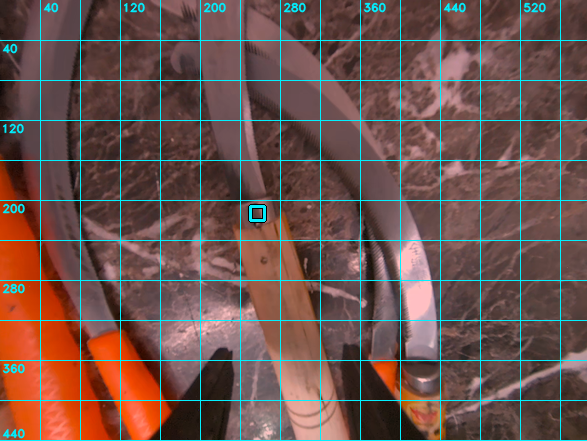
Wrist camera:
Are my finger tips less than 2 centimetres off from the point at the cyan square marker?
no
